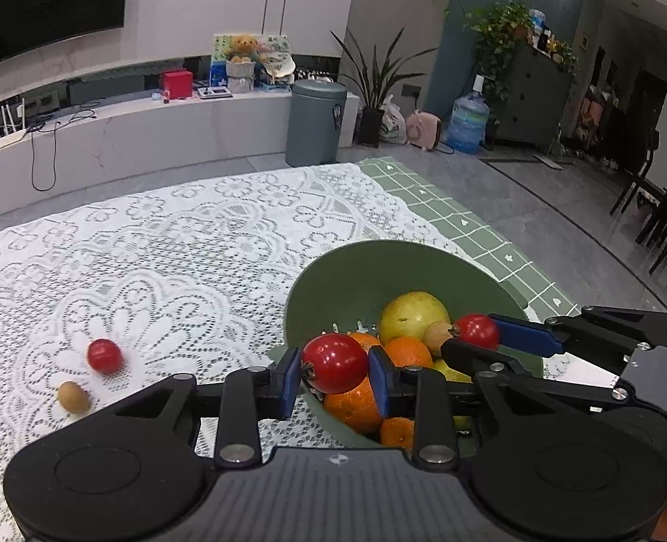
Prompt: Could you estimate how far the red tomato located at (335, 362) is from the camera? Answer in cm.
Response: 13.9 cm.

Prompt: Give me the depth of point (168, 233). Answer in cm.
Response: Close to 39.0 cm.

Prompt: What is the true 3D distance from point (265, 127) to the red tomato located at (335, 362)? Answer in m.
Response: Around 1.571 m.

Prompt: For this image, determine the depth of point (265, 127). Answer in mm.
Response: Looks like 1495 mm.

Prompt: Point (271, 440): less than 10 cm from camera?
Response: No.

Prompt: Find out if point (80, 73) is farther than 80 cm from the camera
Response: Yes.

